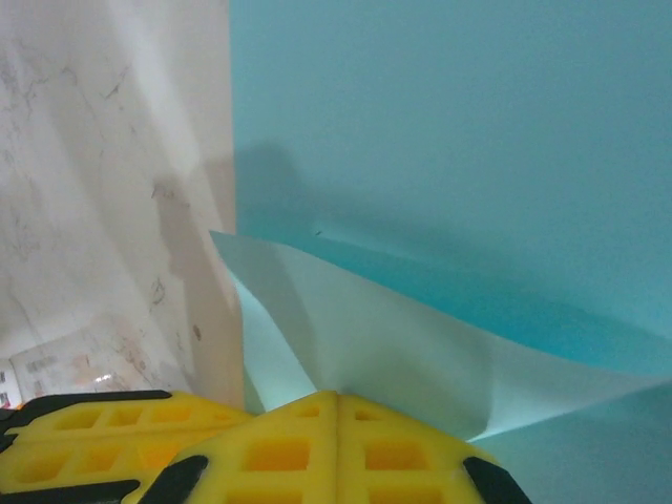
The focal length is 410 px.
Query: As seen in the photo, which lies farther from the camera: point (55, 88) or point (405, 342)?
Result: point (55, 88)
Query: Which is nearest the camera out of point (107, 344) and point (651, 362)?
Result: point (651, 362)
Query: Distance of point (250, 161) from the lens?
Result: 0.099 m
